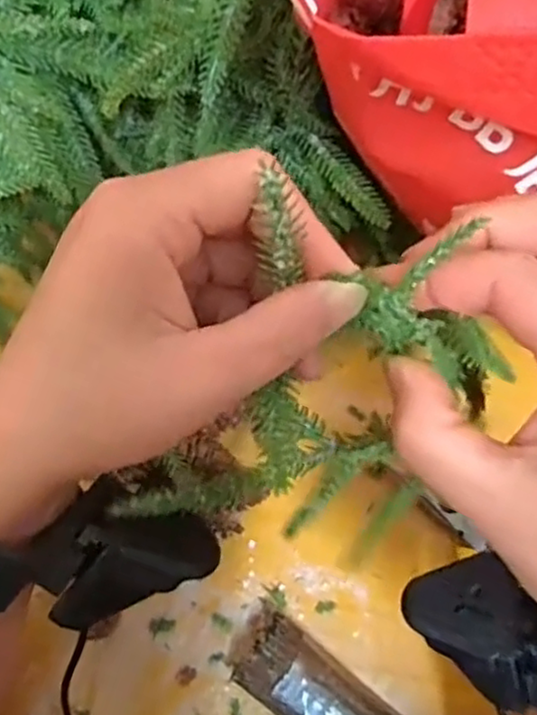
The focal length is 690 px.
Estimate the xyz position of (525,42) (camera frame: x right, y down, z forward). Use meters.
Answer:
(0.067, -0.081, 0.192)

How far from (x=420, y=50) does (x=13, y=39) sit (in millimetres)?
188

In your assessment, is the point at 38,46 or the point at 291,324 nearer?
the point at 291,324

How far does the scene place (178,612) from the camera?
1.153 ft

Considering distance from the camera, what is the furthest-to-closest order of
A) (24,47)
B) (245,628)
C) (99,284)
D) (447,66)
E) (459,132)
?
(245,628), (24,47), (459,132), (447,66), (99,284)

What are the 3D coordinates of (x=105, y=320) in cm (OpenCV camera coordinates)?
(-4.1, -0.9, 17.4)

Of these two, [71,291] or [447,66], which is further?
[447,66]

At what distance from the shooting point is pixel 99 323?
0.571ft

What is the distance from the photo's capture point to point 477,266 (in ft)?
0.592

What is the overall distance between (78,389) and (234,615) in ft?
0.729

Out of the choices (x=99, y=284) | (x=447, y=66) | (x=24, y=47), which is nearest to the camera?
(x=99, y=284)

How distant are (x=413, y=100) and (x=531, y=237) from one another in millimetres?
91

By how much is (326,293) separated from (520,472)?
0.217ft

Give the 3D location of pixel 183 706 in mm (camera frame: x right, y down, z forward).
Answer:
(-44, 181, 340)

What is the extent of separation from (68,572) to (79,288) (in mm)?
110

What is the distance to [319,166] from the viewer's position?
334 mm

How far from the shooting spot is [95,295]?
0.173 metres

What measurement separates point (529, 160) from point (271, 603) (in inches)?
9.51

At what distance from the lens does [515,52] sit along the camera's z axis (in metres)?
0.195

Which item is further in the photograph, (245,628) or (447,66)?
(245,628)

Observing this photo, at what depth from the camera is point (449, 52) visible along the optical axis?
19.9 cm

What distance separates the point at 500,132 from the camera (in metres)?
0.255

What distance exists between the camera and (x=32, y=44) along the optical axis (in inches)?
12.03
